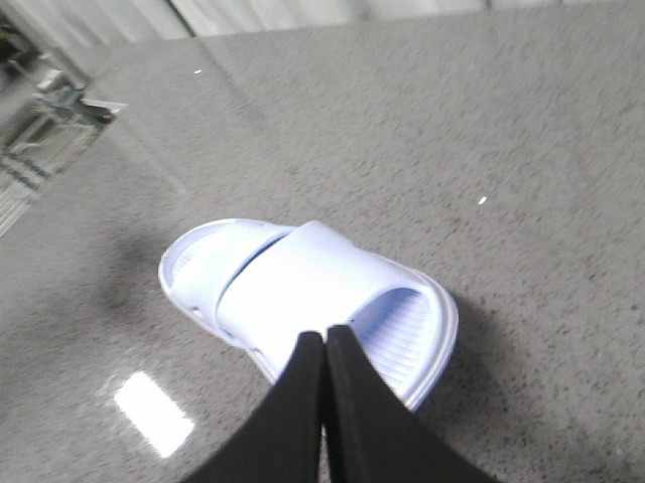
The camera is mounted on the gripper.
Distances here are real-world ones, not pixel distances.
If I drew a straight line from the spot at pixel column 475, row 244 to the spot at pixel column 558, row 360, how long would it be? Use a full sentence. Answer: Measured point to point, the spot at pixel column 475, row 244 and the spot at pixel column 558, row 360 are 3.8 inches apart.
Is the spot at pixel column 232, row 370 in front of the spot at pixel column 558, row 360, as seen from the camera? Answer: No
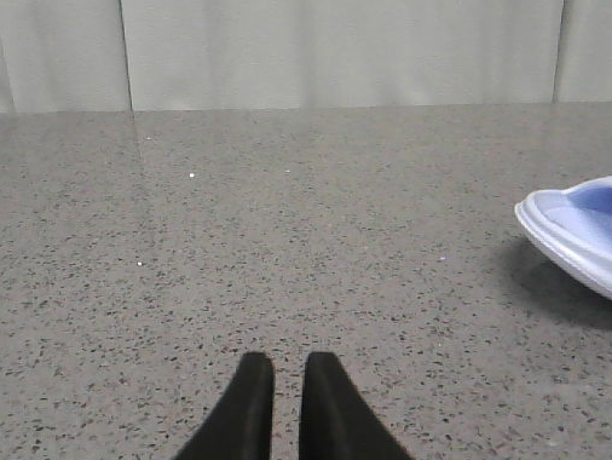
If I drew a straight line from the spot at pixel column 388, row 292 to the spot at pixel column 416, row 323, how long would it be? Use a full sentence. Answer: Measured point to point, the spot at pixel column 388, row 292 and the spot at pixel column 416, row 323 are 1.1 inches apart.
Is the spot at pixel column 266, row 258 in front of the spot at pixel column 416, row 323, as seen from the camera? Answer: No
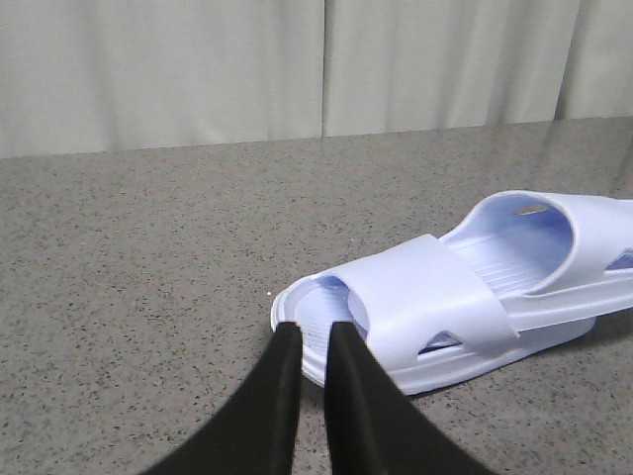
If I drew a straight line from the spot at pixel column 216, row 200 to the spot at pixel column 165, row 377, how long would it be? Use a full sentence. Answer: Measured point to point, the spot at pixel column 216, row 200 and the spot at pixel column 165, row 377 are 8.4 inches apart.
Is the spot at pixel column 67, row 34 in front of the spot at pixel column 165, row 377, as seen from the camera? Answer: No
